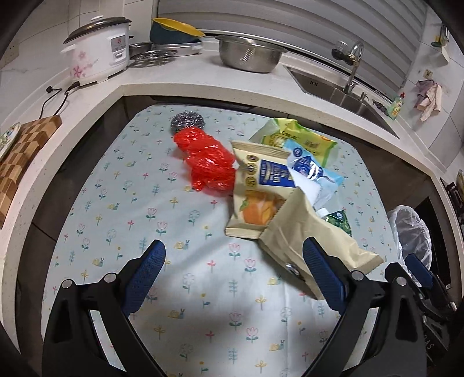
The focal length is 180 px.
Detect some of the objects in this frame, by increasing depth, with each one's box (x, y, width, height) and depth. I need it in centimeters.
- beige snack bag: [259, 188, 124, 112], 20.2 cm
- beige snack bag: [225, 141, 70, 98], 20.7 cm
- dark green package: [325, 210, 27, 27], 23.7 cm
- red plastic bag: [174, 127, 61, 64], 25.7 cm
- green yellow plastic package: [249, 118, 88, 49], 30.2 cm
- light blue plastic package: [283, 139, 61, 71], 30.9 cm
- stainless steel basin: [287, 67, 110, 70], 79.2 cm

